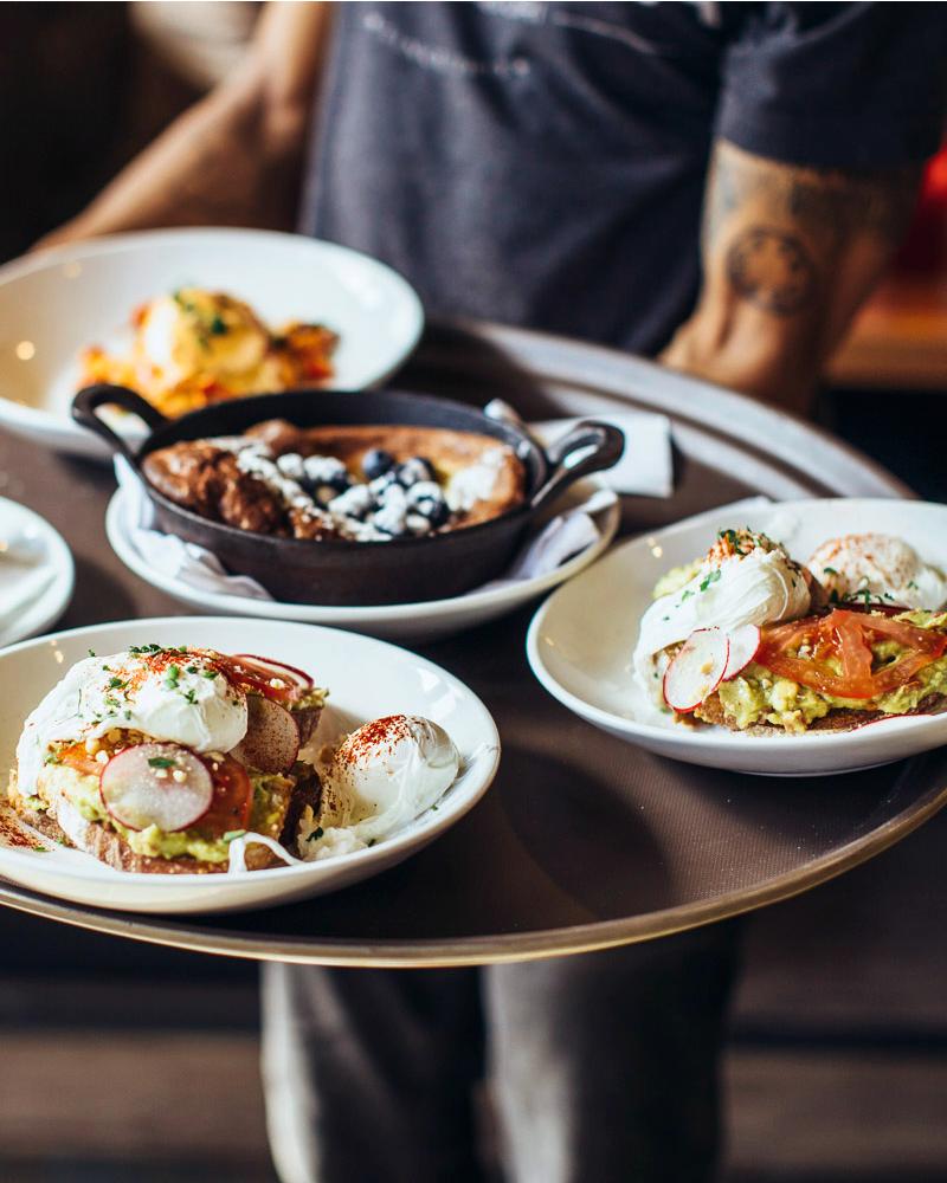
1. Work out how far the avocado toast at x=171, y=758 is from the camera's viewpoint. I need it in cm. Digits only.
83.1
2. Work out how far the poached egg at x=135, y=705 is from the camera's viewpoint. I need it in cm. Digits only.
84.3
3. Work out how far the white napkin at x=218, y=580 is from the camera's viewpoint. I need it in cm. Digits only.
98.7
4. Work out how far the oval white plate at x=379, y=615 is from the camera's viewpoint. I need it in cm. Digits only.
96.6
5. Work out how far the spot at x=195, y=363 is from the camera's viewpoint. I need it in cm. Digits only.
120.9
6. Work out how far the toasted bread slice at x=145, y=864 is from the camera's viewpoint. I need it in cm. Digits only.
82.1
